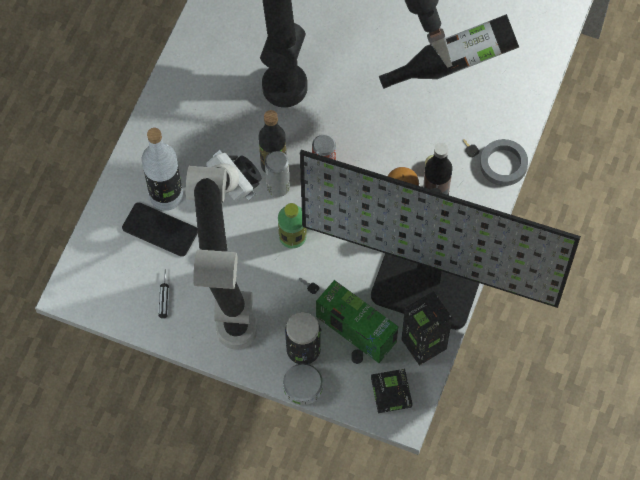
What is the Euclidean distance between the box located at (356, 321) and the screwdriver located at (163, 299), in metres? Roughly is fine. Answer: 0.4 m
Kindly provide the distance between the phone located at (160, 229) and the point at (389, 367). (Unit: metres) Roughly is fine. Answer: 0.6 m
distance camera the screwdriver located at (163, 299)
(Unit: metres) Roughly is fine. Answer: 3.8 m
Please determine how far apart the bottle located at (438, 170) and the point at (497, 282) are. (Unit: metres) Roughly is fine. Answer: 0.3 m
Kindly provide the distance between the point at (25, 397) and the point at (393, 392). (Unit: metres) Roughly is fine. Answer: 1.2 m
Report the depth value at the phone located at (160, 229). (Unit: metres) Roughly is fine. Answer: 3.9 m
How far is the bottle located at (438, 170) from me, looking through this camera, in metres? Roughly is fine. Answer: 3.8 m
Kindly provide the distance between the point at (6, 116) and the point at (297, 69). (Unit: metres) Roughly is fine. Answer: 1.2 m
